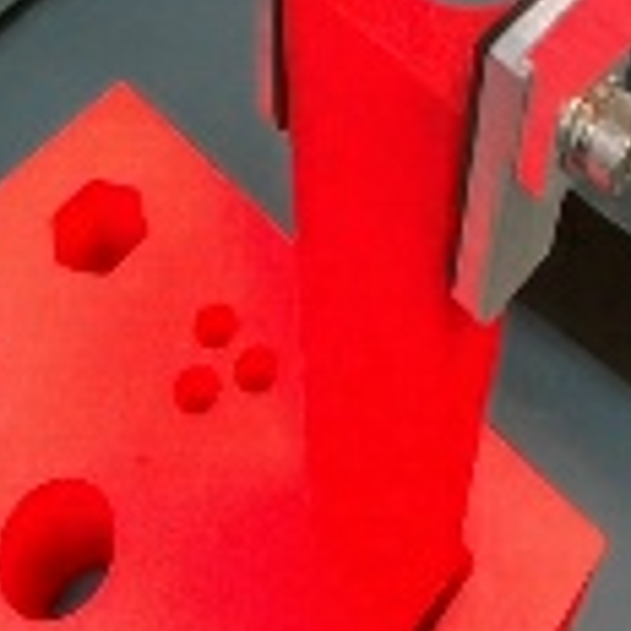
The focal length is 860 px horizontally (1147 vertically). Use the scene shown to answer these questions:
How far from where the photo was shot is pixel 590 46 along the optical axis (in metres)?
0.102

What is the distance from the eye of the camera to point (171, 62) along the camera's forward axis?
0.421 meters

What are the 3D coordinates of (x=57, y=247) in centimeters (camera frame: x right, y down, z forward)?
(-9.5, -1.9, 31.6)

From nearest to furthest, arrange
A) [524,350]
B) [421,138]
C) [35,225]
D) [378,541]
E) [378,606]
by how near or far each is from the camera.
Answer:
[421,138] < [378,541] < [378,606] < [35,225] < [524,350]

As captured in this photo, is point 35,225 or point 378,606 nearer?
point 378,606

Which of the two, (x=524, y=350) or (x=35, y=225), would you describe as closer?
(x=35, y=225)

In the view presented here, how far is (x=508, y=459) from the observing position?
0.860ft

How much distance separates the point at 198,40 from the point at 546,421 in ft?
0.734

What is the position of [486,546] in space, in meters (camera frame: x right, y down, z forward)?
(0.051, 0.051, 0.249)

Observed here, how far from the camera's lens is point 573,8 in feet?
0.345

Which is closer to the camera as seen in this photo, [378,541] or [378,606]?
[378,541]

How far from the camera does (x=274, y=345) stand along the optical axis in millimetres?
284

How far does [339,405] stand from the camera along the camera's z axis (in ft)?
0.613

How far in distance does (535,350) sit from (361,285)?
20.1cm

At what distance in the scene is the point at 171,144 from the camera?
32.7 centimetres

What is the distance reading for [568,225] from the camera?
312 millimetres

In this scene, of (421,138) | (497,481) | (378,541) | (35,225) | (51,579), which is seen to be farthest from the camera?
(35,225)

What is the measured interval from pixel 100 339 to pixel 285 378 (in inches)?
2.49

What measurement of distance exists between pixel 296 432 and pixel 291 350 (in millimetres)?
24

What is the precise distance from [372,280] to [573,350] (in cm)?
20.9

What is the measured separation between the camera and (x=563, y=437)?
0.321 metres

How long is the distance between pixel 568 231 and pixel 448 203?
19.7 cm

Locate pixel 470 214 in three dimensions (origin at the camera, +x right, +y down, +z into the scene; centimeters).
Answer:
(2.2, -1.1, 12.3)
